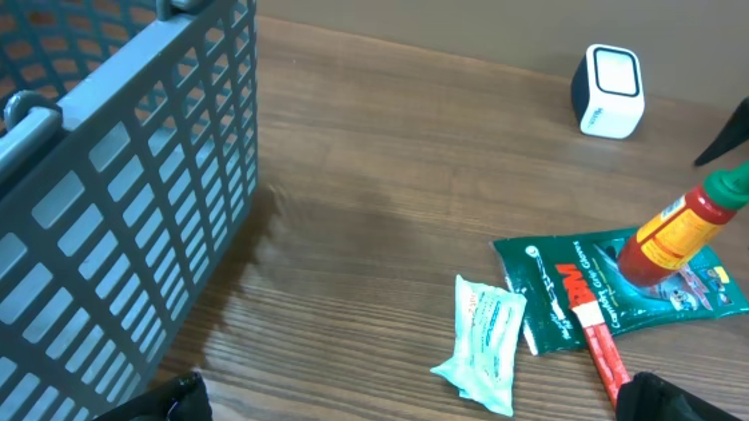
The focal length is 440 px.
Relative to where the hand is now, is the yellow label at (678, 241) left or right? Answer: Right.
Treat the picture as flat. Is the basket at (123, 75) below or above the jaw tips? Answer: Above.
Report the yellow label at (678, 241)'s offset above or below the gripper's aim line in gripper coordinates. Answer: Down by 11.5 cm.
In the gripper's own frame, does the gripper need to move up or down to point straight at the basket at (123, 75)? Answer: Up.
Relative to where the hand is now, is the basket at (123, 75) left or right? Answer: Left.
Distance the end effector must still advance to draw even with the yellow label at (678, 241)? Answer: 31.4 cm.
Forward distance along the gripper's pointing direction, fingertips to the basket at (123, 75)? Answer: 12.9 cm.
